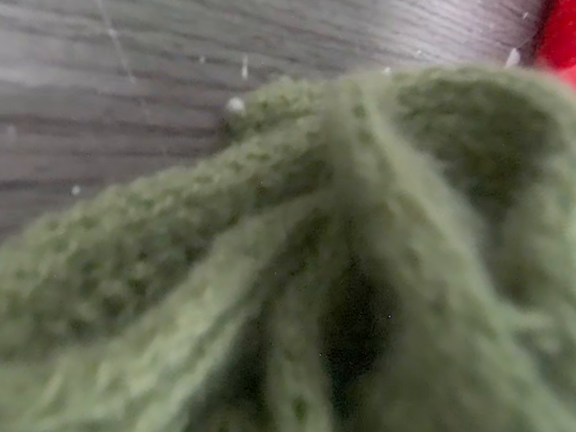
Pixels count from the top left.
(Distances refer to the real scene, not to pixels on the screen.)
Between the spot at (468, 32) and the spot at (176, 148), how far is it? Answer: About 93 mm.
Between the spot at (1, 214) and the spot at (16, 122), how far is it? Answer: About 11 mm.
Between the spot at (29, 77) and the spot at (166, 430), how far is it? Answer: About 43 mm.
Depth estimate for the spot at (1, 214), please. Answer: About 57 mm.
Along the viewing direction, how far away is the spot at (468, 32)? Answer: About 139 mm.
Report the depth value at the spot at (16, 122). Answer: About 55 mm.
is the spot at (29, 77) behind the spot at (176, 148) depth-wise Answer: No.
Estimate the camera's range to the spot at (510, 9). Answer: About 156 mm.
